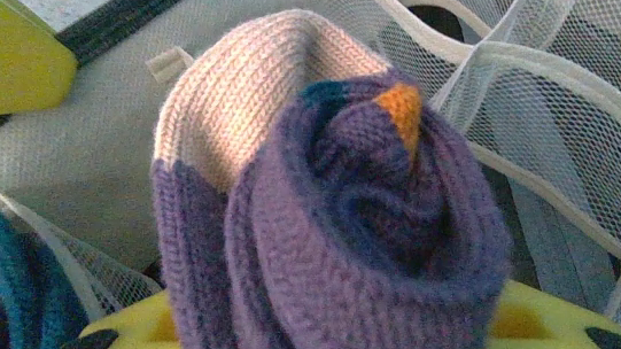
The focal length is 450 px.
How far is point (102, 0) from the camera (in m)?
0.280
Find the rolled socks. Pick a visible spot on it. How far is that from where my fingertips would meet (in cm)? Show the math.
Where the fingertips would meet: at (348, 280), depth ~ 9.3 cm
Rolled socks: at (340, 235), depth ~ 5.5 cm
Forward = object depth - fingertip depth = 5.5 - 9.3 = -3.8 cm
Right of the fingertips ~ -0.2 cm
Down from the fingertips ~ -2.0 cm
Distance = sqrt(forward**2 + right**2 + down**2) = sqrt((-3.8)**2 + (-0.2)**2 + (-2.0)**2) = 4.3 cm
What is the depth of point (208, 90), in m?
0.069
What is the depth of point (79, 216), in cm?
13.7
